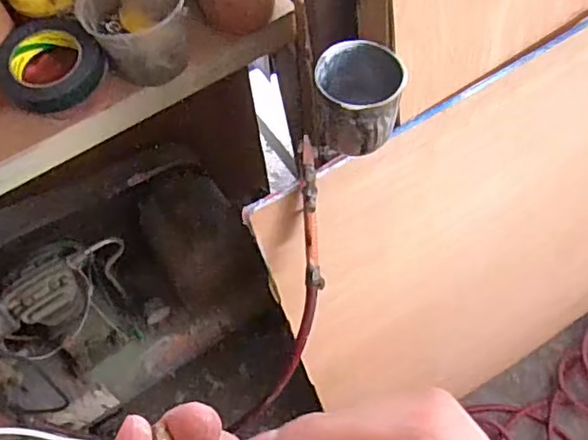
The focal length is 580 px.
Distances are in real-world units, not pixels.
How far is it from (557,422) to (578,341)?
0.193 metres

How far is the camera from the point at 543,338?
1.344 m

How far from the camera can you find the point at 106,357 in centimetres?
106.8

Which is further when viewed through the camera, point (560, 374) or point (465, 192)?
point (560, 374)

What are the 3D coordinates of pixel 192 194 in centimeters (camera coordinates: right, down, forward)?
(-18.6, -4.6, 107.5)

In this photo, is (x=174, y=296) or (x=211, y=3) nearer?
(x=211, y=3)

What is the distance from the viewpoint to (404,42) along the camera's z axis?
1.815 ft

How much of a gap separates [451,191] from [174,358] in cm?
68.3

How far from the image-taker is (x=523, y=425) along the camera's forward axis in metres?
1.294

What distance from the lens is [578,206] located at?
1.015 meters

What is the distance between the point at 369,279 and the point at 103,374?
0.567 metres

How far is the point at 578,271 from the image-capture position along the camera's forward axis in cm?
122.6

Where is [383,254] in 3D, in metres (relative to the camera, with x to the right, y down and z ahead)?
(0.119, 0.046, 0.779)

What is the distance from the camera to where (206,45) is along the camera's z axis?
2.471ft

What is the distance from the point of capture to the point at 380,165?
0.639 meters

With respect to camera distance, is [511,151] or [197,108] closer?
[511,151]

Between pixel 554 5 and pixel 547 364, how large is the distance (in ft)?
3.096

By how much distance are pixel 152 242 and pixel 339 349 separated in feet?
1.356

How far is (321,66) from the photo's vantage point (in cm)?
54.2

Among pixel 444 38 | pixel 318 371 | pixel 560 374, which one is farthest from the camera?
pixel 560 374

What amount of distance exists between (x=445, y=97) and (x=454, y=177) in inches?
5.43

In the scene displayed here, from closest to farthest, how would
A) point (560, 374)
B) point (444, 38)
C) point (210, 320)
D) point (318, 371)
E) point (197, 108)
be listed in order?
point (444, 38) < point (318, 371) < point (197, 108) < point (210, 320) < point (560, 374)

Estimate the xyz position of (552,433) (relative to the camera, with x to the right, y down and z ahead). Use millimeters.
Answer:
(567, 470, 1283)
